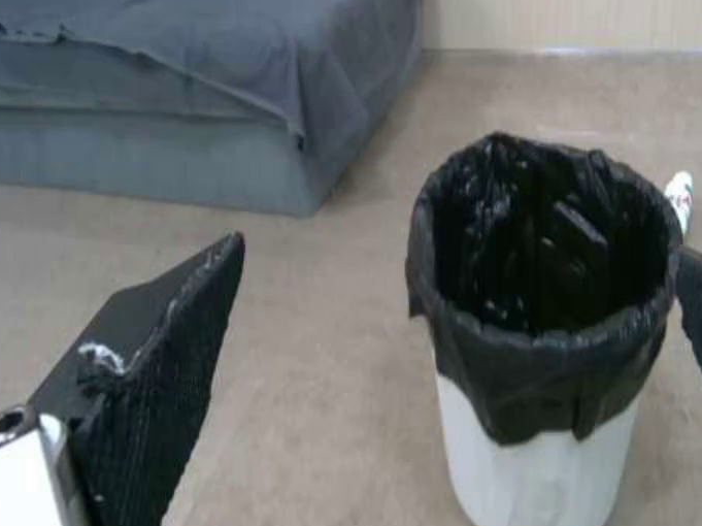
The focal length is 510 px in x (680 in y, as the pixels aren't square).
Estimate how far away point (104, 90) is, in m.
1.020
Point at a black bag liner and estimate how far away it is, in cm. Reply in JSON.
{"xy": [542, 250], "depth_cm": 58.9}
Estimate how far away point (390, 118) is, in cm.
131.0
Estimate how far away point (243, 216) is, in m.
1.061
